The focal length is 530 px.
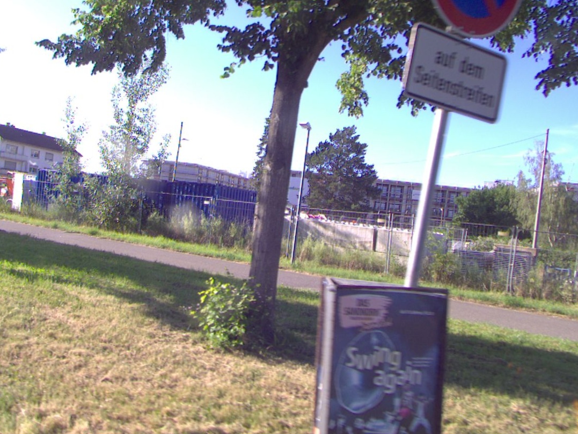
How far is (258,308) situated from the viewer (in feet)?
22.1

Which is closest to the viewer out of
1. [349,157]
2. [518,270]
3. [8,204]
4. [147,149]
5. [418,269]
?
[418,269]

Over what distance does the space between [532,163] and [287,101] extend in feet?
193

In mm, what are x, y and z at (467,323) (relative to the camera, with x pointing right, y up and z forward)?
(3332, -1926, 10223)

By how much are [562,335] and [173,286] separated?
25.4ft

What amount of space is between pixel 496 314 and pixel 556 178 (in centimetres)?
5026

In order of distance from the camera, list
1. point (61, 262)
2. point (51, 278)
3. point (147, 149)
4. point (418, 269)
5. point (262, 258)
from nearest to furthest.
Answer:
point (262, 258), point (51, 278), point (61, 262), point (418, 269), point (147, 149)

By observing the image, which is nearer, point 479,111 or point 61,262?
point 479,111

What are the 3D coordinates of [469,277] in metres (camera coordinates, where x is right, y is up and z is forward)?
(5.24, -1.71, 15.94)

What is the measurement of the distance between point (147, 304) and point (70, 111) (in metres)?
19.0

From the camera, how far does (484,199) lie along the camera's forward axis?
78.1m

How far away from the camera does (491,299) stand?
14183mm

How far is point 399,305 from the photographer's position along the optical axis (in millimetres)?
12169

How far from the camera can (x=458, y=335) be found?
347 inches

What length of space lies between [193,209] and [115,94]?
5.78m

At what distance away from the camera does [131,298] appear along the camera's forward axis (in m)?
8.62

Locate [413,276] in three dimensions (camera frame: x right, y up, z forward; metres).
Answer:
(3.78, -1.76, 16.57)

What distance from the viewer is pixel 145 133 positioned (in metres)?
24.1

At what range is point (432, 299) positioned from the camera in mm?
13797

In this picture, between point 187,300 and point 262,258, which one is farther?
point 187,300

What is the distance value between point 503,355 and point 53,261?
29.9ft

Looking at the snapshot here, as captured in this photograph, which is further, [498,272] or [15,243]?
[498,272]

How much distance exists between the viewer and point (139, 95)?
23.0 metres
